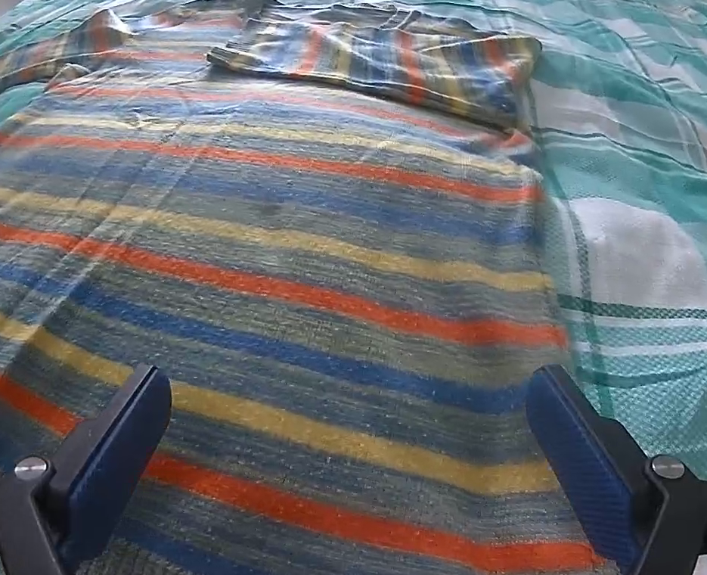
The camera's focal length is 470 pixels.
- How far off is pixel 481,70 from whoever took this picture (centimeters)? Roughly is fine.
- The depth is 33 cm.
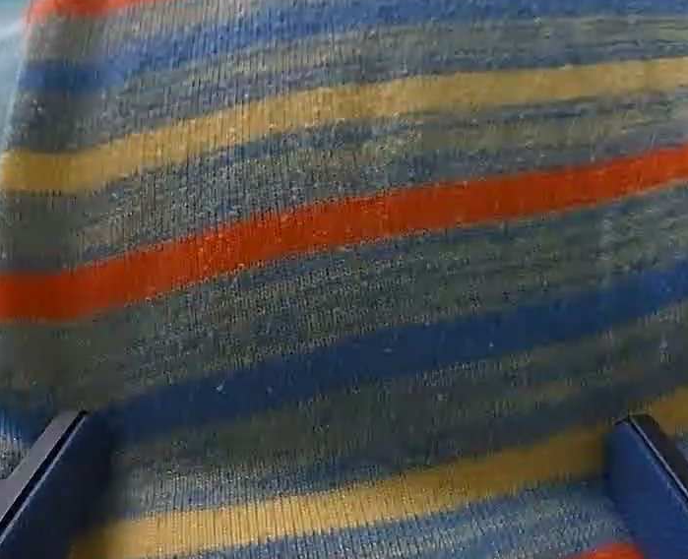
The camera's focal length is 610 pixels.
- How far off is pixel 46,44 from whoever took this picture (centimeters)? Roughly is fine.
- The depth is 13 cm.
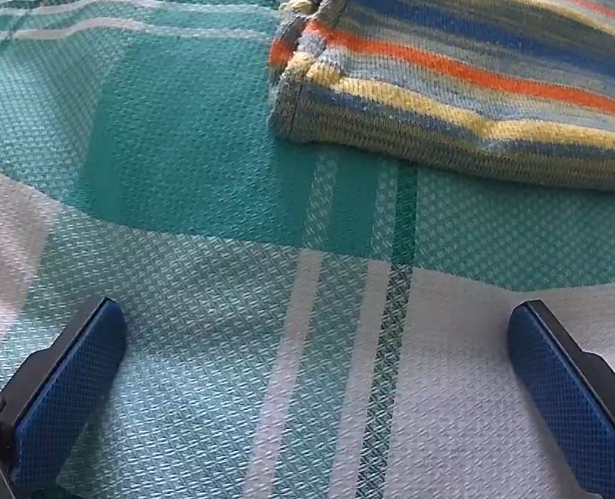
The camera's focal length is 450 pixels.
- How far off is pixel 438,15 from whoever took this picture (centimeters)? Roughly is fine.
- The depth is 15 cm.
